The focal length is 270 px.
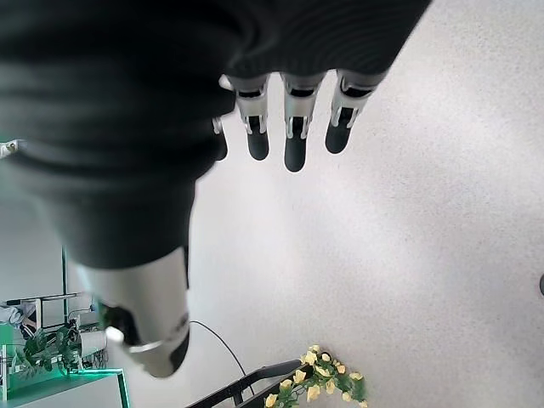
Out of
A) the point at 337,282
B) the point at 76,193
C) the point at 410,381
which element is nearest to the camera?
the point at 76,193

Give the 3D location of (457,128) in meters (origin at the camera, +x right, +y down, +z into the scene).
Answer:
(0.404, -0.180, 0.549)

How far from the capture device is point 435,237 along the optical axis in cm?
57.4

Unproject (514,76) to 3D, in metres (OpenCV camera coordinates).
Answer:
(0.467, -0.259, 0.485)

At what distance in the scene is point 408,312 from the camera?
60.6 centimetres

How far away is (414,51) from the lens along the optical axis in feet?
1.98

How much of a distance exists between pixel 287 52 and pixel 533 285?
64.0cm

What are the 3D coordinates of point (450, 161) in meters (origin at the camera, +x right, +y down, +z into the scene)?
(0.396, -0.114, 0.558)

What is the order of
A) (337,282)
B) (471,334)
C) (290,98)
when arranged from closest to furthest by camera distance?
(290,98) < (471,334) < (337,282)

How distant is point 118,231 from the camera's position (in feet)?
0.22

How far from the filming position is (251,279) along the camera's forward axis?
3.226 ft

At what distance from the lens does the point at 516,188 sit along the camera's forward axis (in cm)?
48.8

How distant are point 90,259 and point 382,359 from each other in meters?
0.74

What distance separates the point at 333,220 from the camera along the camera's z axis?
745mm

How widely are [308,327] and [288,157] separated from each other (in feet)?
2.38

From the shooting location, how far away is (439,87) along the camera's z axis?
0.57 m

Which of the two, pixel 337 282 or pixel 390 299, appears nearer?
pixel 390 299

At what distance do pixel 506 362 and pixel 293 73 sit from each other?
2.224 ft

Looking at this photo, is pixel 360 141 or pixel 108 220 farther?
pixel 360 141

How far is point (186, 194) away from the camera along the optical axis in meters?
0.07

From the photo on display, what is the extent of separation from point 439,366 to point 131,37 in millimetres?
735

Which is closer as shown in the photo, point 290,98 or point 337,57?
point 337,57

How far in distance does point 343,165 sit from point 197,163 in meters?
0.71
